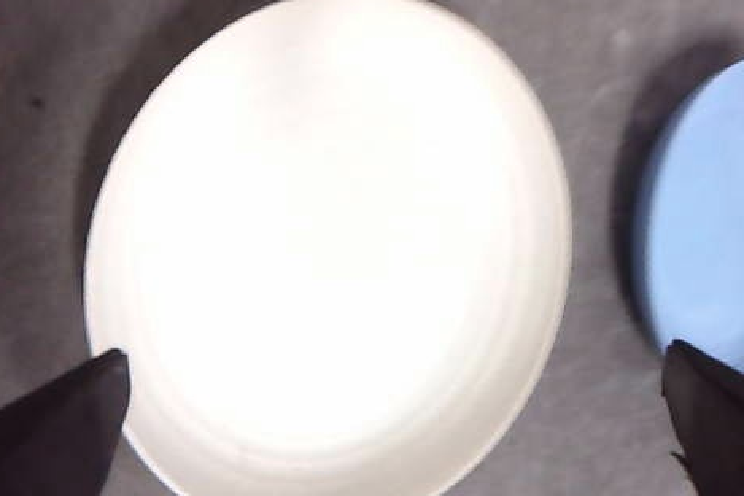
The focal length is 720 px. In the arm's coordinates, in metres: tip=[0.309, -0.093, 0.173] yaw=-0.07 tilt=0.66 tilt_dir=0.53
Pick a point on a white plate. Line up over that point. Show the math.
White plate: at (329, 245)
Spot straight below the gripper: (166, 278)
Offset right in the image ≈ 0.064 m
Offset up in the image ≈ 0.008 m
Image right, in the arm's axes = (cos(yaw), sin(yaw)) = (cos(-0.07), sin(-0.07)) = (0.998, -0.070)
Image up, in the arm's axes = (-sin(yaw), cos(yaw)) = (0.070, 0.998)
Move = offset right · image right + offset up · image up = 0.064 · (0.998, -0.070) + 0.008 · (0.070, 0.998) = (0.064, 0.004) m
New position = tip + move = (0.309, -0.093) + (0.064, 0.004) = (0.373, -0.089) m
Length of the move = √(0.064² + 0.004²) = 0.064 m
Already lined up (within 0.02 m)? 0.064 ≥ 0.02, so no
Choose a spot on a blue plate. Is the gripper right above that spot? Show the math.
Blue plate: at (743, 221)
Spot straight below the gripper: (166, 278)
Offset right in the image ≈ 0.336 m
Offset up in the image ≈ 0.011 m
Image right, in the arm's axes = (cos(yaw), sin(yaw)) = (cos(-0.07), sin(-0.07)) = (0.998, -0.070)
Image up, in the arm's axes = (-sin(yaw), cos(yaw)) = (0.070, 0.998)
Move = offset right · image right + offset up · image up = 0.336 · (0.998, -0.070) + 0.011 · (0.070, 0.998) = (0.336, -0.013) m
New position = tip + move = (0.309, -0.093) + (0.336, -0.013) = (0.645, -0.106) m
Length of the move = √(0.336² + (-0.013)²) = 0.336 m
Lined up (within 0.02 m)? 0.336 ≥ 0.02, so no
